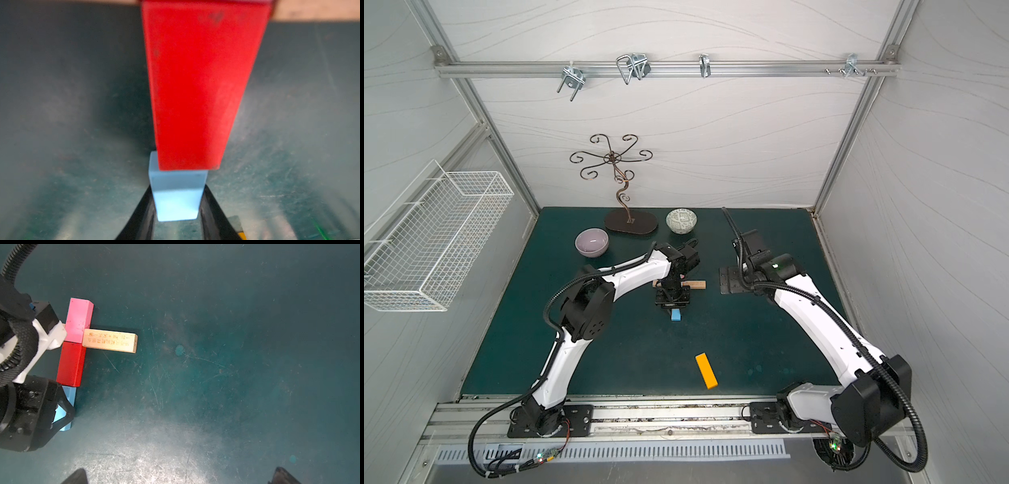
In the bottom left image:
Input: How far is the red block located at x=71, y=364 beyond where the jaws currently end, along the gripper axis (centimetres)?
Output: Estimated 19.4 cm.
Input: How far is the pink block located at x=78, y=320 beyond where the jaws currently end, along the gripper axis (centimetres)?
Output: Estimated 22.3 cm.
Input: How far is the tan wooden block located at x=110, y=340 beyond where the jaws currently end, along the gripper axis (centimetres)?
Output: Estimated 20.6 cm.
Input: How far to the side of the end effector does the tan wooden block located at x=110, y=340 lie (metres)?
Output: My estimate is 0.093 m left.
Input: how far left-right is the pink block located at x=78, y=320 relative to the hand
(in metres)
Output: My estimate is 0.142 m left.
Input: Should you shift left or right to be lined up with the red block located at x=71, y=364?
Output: From what I can see, left.
